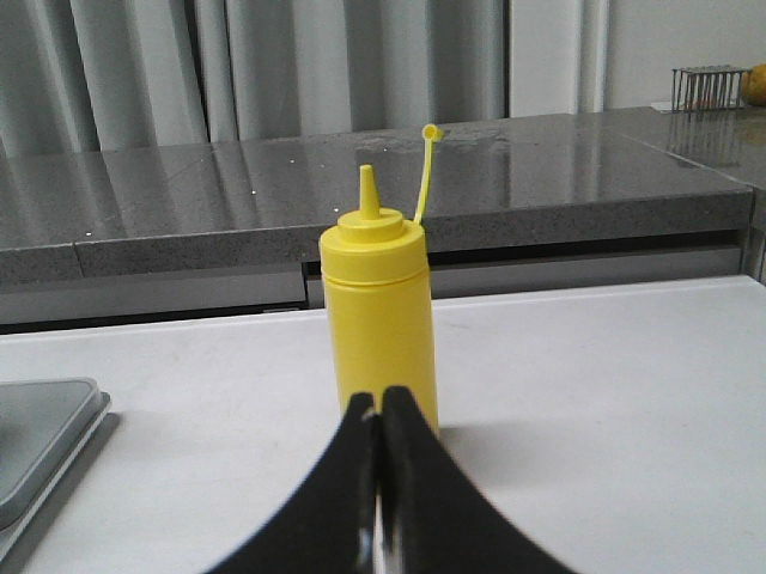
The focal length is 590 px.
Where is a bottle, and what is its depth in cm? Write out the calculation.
Position in the image: (376, 274)
Opposite edges: (323, 276), (429, 278)
Size in pixels = √((429 − 323)² + (278 − 276)²) = 106 px
Actual size ≈ 6.0 cm
Distance from the camera = focal length × actual size / size in pixels = 590 × 6.0 / 106 = 33.4 cm
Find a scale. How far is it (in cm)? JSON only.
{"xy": [49, 417], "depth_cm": 42.5}
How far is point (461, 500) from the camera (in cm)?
7.5
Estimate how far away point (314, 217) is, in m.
0.632
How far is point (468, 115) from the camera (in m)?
1.201
